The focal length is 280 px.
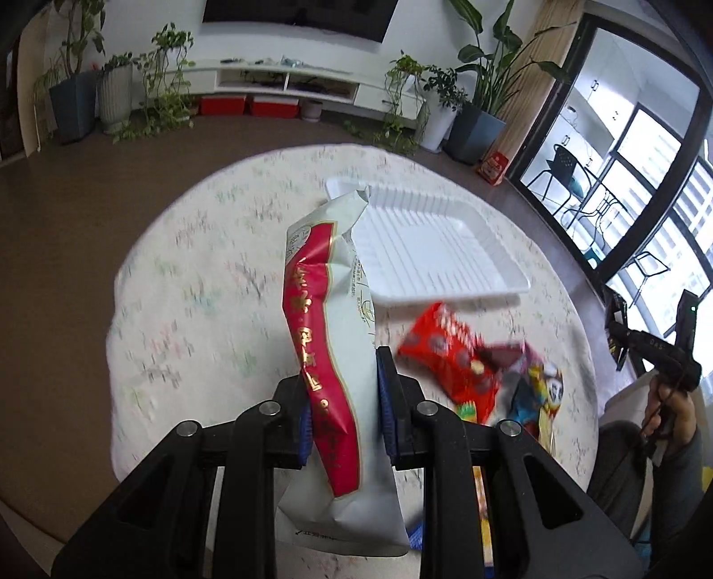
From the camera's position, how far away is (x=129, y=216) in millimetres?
888

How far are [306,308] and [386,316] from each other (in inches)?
7.07

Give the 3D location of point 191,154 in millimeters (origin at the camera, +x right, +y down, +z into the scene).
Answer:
(-969, -799, 1277)

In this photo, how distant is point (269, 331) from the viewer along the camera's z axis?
0.22 m

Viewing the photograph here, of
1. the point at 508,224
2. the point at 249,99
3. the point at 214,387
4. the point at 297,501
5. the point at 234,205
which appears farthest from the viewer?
the point at 249,99

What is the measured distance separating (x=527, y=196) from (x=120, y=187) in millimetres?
3385

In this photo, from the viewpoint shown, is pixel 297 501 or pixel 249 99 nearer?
pixel 297 501

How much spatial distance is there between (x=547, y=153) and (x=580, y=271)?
4.299 feet

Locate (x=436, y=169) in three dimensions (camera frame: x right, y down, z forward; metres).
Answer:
(0.640, -0.947, 1.965)

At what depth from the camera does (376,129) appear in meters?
2.14

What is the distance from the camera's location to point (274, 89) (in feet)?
5.41

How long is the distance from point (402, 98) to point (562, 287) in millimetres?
2066

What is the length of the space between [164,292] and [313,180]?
284 mm

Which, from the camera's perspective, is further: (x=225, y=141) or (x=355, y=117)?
(x=355, y=117)

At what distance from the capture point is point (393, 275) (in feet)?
1.03

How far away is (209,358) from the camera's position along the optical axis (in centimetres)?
18.7

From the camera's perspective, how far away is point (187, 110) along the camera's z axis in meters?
1.40

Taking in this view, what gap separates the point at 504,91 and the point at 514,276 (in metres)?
2.42

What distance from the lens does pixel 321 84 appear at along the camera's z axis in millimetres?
1843

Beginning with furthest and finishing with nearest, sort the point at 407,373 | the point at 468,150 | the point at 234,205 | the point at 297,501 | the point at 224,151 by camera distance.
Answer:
the point at 468,150 → the point at 224,151 → the point at 234,205 → the point at 407,373 → the point at 297,501

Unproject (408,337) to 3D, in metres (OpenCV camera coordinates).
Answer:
(0.047, 0.043, 0.242)

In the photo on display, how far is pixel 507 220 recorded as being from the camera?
54.9cm
